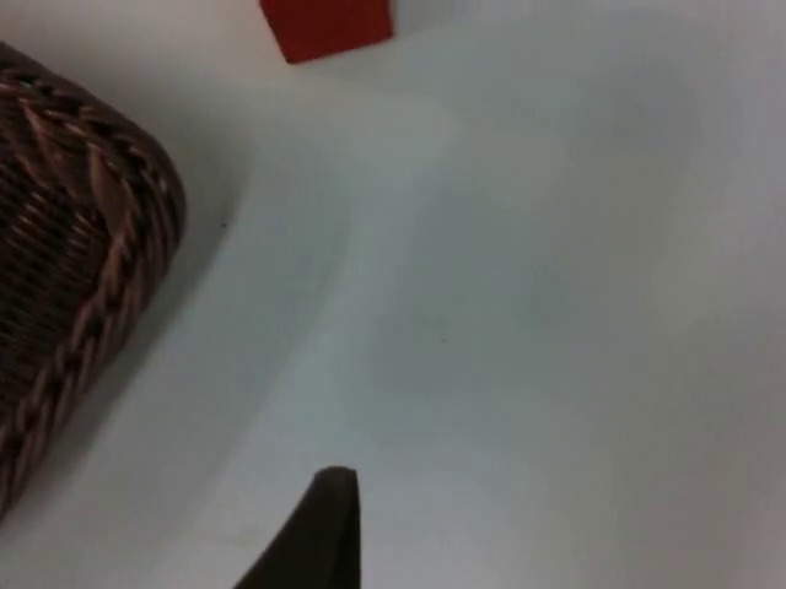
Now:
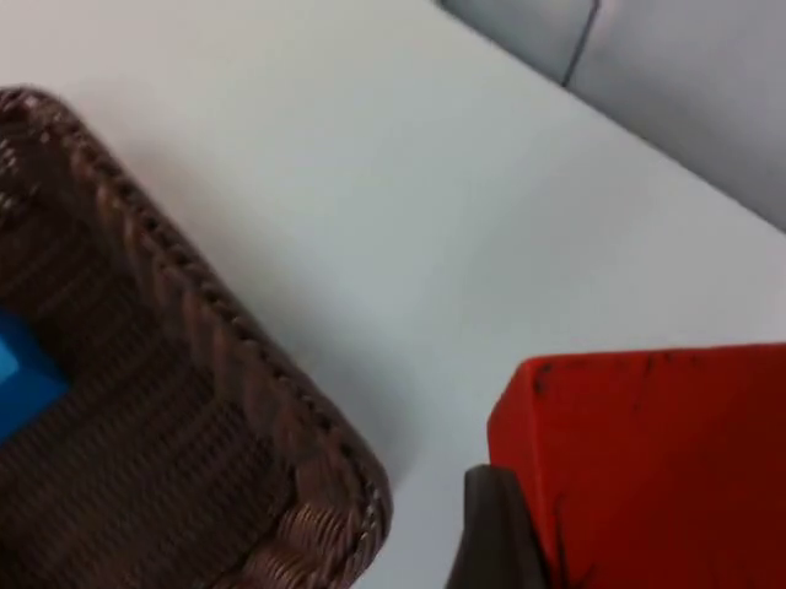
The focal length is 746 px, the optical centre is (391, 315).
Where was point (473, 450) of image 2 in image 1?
[322, 159]
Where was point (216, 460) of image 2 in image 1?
[18, 246]
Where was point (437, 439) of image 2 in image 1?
[278, 159]
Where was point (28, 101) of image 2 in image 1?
out of view
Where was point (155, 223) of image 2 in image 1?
out of view
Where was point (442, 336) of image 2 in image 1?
[256, 41]
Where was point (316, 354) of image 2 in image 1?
[112, 103]
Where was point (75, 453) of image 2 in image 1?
out of view
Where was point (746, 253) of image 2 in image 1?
out of view
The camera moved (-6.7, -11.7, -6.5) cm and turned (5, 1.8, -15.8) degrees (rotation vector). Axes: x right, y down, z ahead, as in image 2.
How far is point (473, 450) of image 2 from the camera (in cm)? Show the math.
Match in image 1: (322, 159)
Lens distortion: small
Without the rotation = (322, 159) rotated by (-5, -1.8, 15.8) degrees = (336, 209)
Parallax in y = 209 - 450 = -241 px
Pixels from centre = 209 - 315 = -106 px
Depth = (focal length * move down - pixels from centre * move ahead) / parallax = (746 * (-11.7) - (-106) * (-6.5)) / (-241) = (-8728.2 - 689) / (-241) = -9417.2 / (-241) = 39.1 cm
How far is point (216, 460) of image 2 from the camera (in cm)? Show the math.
Match in image 1: (18, 246)
Lens distortion: small
Without the rotation = (18, 246) rotated by (-5, -1.8, 15.8) degrees = (17, 207)
Parallax in y = 207 - 460 = -253 px
Pixels from centre = 207 - 315 = -108 px
Depth = (focal length * move down - pixels from centre * move ahead) / parallax = (746 * (-11.7) - (-108) * (-6.5)) / (-253) = (-8728.2 - 702) / (-253) = -9430.2 / (-253) = 37.3 cm
